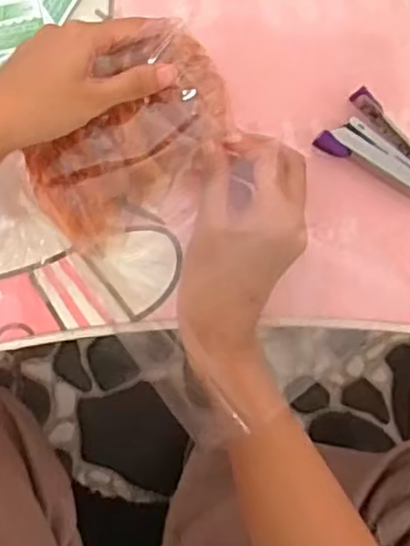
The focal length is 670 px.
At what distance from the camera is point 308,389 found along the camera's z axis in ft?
2.188

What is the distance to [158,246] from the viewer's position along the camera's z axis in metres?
0.422

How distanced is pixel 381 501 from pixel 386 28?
1.097 ft

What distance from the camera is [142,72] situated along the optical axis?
0.353 m

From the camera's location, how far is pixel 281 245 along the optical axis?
36.2 cm

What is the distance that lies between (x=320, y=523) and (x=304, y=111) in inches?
9.38

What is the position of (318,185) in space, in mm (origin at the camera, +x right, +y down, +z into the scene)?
(70, -57, 431)

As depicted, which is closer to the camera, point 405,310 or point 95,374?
point 405,310

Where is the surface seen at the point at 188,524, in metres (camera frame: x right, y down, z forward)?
(-0.017, 0.201, 0.581)

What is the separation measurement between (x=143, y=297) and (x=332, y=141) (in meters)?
0.152

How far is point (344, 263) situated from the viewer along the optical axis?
434 millimetres

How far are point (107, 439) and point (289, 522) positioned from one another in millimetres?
324

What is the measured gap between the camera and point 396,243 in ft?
1.431

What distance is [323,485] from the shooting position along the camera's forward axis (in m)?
0.357

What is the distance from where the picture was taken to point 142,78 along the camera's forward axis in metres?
0.354

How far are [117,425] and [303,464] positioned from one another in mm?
320

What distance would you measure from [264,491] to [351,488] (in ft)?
0.737

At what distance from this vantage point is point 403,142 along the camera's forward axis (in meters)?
0.427

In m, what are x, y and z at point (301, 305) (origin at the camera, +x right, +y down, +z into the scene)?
(0.059, 0.018, 0.434)
